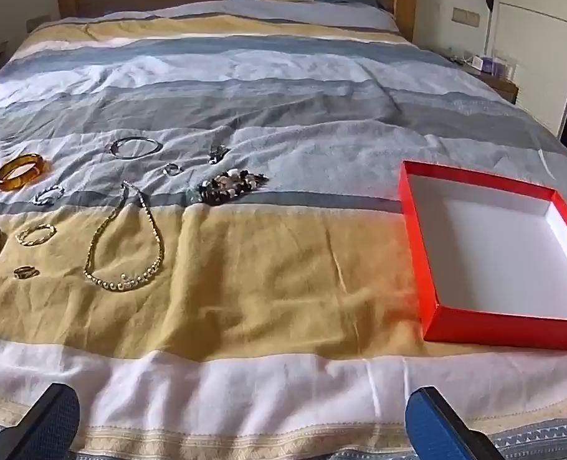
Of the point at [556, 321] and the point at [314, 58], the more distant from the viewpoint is the point at [314, 58].
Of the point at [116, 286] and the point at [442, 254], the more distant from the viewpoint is the point at [442, 254].
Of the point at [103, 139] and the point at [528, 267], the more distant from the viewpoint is the point at [103, 139].
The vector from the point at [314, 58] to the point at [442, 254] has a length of 77 cm.
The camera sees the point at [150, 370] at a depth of 22 cm.
